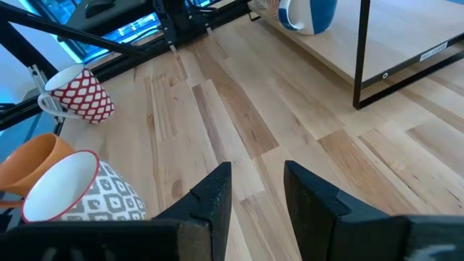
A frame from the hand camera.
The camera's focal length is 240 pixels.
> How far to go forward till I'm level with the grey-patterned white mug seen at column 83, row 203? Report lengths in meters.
approx. 0.089 m
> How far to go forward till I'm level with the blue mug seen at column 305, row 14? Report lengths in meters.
approx. 0.306 m
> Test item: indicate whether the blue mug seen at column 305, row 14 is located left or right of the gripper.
right
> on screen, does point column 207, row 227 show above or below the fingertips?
below
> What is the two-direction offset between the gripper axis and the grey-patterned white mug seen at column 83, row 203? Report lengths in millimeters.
158 mm to the left; 88 mm down
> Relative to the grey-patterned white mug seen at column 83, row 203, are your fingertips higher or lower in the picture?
higher
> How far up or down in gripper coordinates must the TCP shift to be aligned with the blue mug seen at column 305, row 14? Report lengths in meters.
0.096 m up
